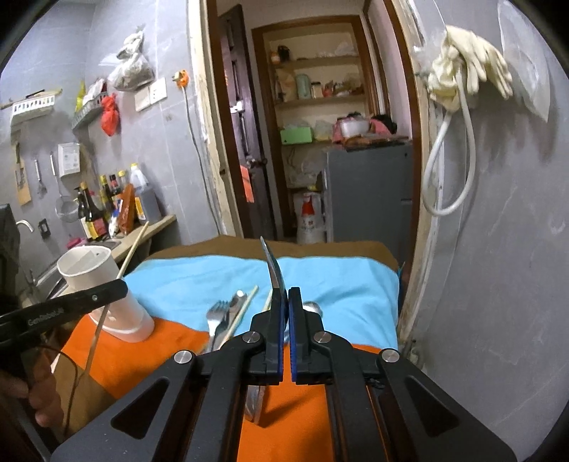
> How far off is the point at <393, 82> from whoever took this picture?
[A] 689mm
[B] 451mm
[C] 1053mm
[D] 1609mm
C
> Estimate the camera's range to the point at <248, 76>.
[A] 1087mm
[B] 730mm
A
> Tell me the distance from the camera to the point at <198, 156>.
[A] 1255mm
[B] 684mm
B
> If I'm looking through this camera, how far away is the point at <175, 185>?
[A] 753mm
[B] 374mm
A
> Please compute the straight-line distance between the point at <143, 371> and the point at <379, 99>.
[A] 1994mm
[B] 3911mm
A
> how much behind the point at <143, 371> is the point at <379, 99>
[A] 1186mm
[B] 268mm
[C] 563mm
A
